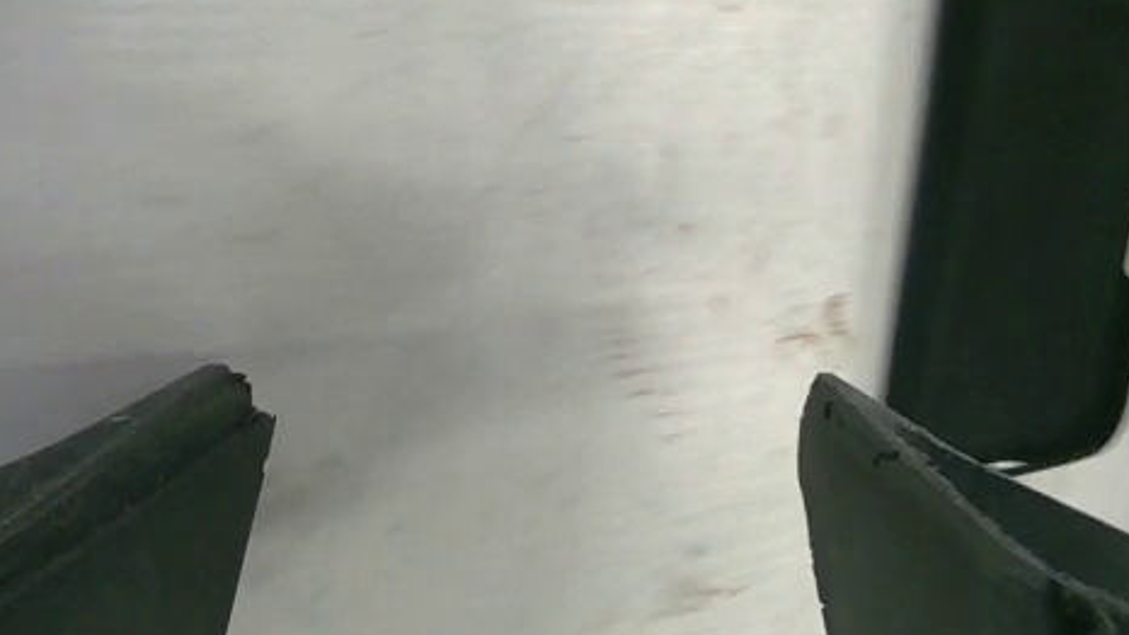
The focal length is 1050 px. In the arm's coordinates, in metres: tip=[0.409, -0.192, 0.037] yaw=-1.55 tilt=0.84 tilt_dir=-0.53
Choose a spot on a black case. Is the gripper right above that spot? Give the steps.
Black case: pixel (1064, 52)
Going straight down, the gripper lands at: (444, 346)
Error right in the image ≈ 0.141 m
Error up in the image ≈ 0.048 m
Image right, in the arm's axes = (cos(yaw), sin(yaw)) = (cos(-1.55), sin(-1.55)) = (0.021, -1.000)
Image up, in the arm's axes = (-sin(yaw), cos(yaw)) = (1.000, 0.021)
Move = error right · image right + error up · image up = 0.141 · (0.021, -1.000) + 0.048 · (1.000, 0.021) = (0.051, -0.140) m
New position = tip + move = (0.409, -0.192) + (0.051, -0.140) = (0.460, -0.332) m
Length of the move = √(0.051² + (-0.140)²) = 0.149 m
Lined up (within 0.02 m)? 0.149 ≥ 0.02, so no
